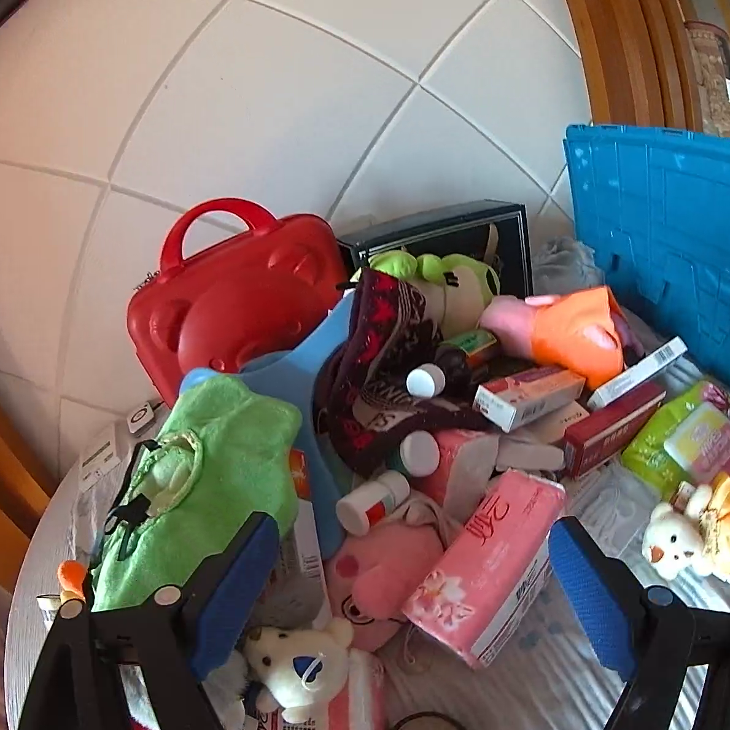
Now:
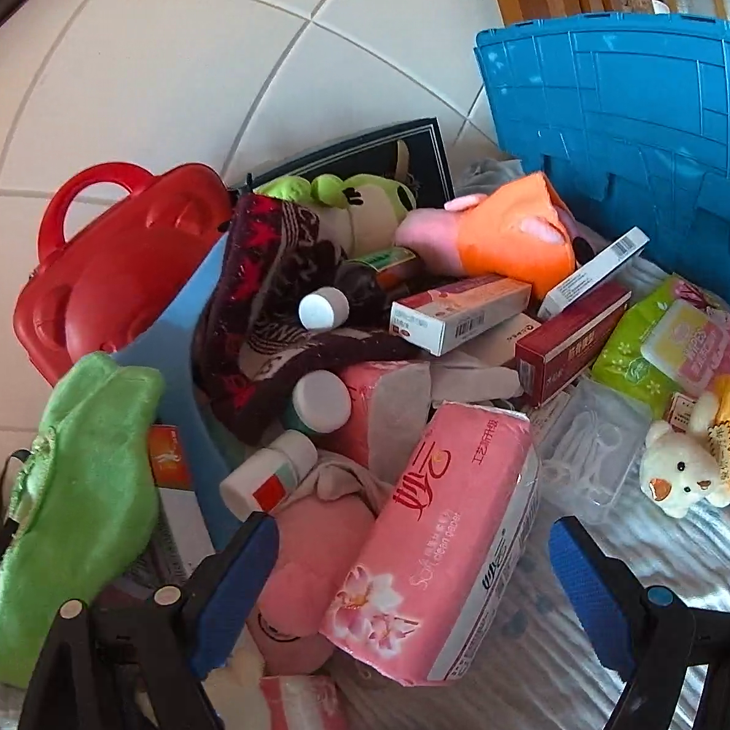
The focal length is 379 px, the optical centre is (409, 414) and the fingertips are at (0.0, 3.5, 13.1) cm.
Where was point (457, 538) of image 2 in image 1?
[505, 560]
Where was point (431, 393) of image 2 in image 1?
[496, 458]
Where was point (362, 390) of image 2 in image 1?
[449, 450]
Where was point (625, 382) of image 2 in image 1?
[646, 468]
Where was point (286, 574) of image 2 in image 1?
[373, 574]
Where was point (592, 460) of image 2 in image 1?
[609, 526]
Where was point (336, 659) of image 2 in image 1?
[391, 644]
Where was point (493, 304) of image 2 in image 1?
[553, 394]
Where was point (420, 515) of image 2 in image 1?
[484, 542]
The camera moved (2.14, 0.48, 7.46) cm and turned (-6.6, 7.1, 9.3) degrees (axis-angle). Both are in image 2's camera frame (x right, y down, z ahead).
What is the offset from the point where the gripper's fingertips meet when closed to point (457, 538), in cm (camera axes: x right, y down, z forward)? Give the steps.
In image 1: (505, 560)
Lens distortion: too large to triangulate
Estimated depth ≈ 13.3 cm
Right of the camera = (x − centre x) × depth / focal length = (457 − 409) × 13.3 / 379 = 1.7 cm
Down from the camera = (y − centre y) × depth / focal length = (538 − 414) × 13.3 / 379 = 4.4 cm
Offset = (right, down, depth) − fingertips = (1.7, 4.4, 13.3) − (0.0, 3.5, 13.1) = (1.7, 0.9, 0.2) cm
Would the fingertips close on that exact spot? maybe
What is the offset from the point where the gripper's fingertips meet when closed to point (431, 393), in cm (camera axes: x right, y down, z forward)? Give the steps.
In image 1: (496, 458)
Lens distortion: too large to triangulate
Estimated depth ≈ 24.0 cm
Right of the camera = (x − centre x) × depth / focal length = (431 − 409) × 24.0 / 379 = 1.4 cm
Down from the camera = (y − centre y) × depth / focal length = (393 − 414) × 24.0 / 379 = -1.3 cm
Offset = (right, down, depth) − fingertips = (1.4, -1.3, 24.0) − (0.0, 3.5, 13.1) = (1.4, -4.8, 10.9) cm
Would the fingertips close on that exact spot? no
